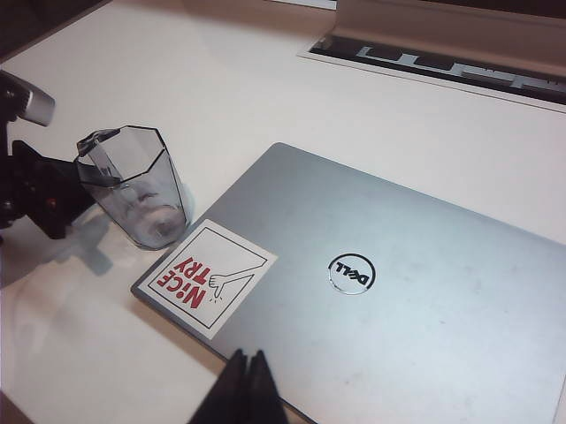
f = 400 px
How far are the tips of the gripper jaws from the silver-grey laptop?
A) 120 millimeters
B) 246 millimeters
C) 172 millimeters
B)
